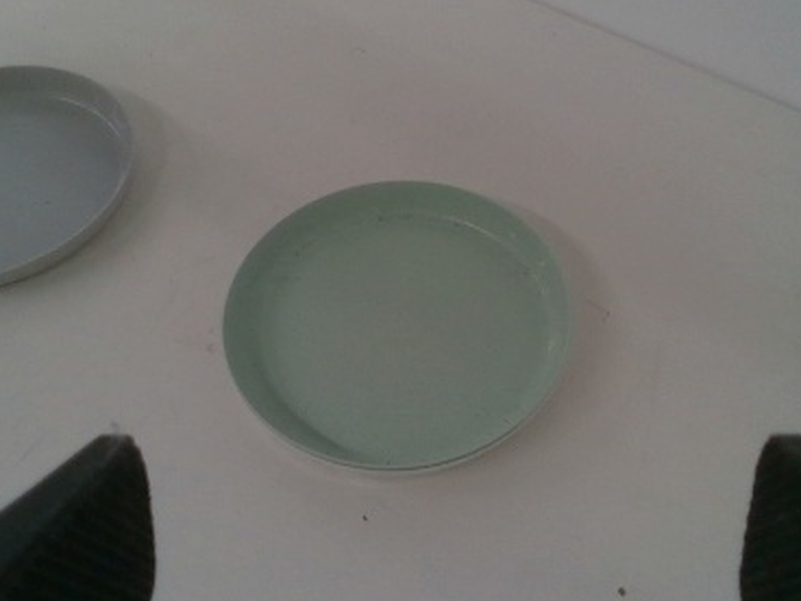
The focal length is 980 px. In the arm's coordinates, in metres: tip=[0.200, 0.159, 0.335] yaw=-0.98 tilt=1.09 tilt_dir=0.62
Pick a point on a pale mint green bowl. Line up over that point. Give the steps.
Pale mint green bowl: pixel (401, 321)
Spot straight below the gripper: below the image
Error right in the image ≈ -0.020 m
Error up in the image ≈ 0.277 m
Image right, in the arm's axes = (cos(yaw), sin(yaw)) = (cos(-0.98), sin(-0.98)) = (0.557, -0.830)
Image up, in the arm's axes = (-sin(yaw), cos(yaw)) = (0.830, 0.557)
Move = error right × image right + error up × image up = -0.020 × (0.557, -0.830) + 0.277 × (0.830, 0.557) = (0.219, 0.171) m
New position = tip + move = (0.200, 0.159) + (0.219, 0.171) = (0.419, 0.330) m
Distance to move = √(0.219² + 0.171²) = 0.278 m
Lined up before the move (within 0.02 m)? 0.278 ≥ 0.02, so no
